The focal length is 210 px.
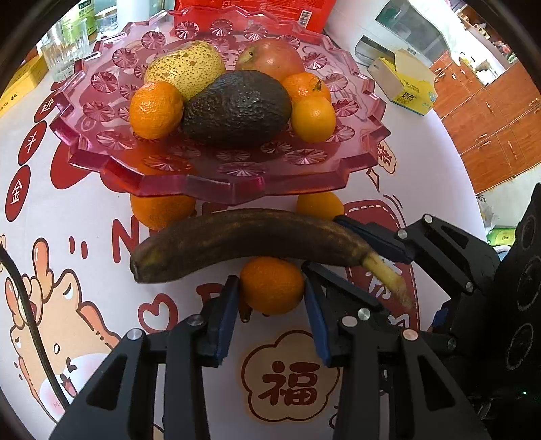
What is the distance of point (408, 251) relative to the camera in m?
0.110

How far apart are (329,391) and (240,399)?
76mm

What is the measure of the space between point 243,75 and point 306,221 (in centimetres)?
10.0

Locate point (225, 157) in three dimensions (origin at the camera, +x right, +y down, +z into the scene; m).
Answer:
(-0.029, -0.047, 0.129)

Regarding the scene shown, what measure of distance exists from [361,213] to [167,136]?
7.07 inches

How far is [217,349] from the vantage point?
0.222 feet

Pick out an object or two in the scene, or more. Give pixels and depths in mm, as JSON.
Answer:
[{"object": "yellow tissue box", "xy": [402, 85], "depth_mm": 242}, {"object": "avocado", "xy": [237, 107], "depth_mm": 106}, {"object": "pear", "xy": [186, 68], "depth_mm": 105}, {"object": "pink plastic fruit plate", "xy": [237, 179], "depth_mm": 85}, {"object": "tangerine", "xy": [272, 286], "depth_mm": 109}, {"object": "printed white cloth", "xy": [294, 376], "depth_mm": 130}]

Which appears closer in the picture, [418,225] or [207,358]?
[207,358]

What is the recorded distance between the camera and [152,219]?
10.7 centimetres

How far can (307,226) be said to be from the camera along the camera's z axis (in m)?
0.114

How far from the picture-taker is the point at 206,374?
11.4 cm

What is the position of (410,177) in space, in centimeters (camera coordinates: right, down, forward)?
(19.5, -7.1, 23.2)

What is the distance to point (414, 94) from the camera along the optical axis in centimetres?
25.3

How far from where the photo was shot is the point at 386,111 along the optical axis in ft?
0.864

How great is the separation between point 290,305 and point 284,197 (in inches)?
3.40

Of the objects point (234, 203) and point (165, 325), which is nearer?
point (234, 203)

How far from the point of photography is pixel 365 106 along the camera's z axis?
14.3 cm

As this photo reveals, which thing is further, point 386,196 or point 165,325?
point 386,196
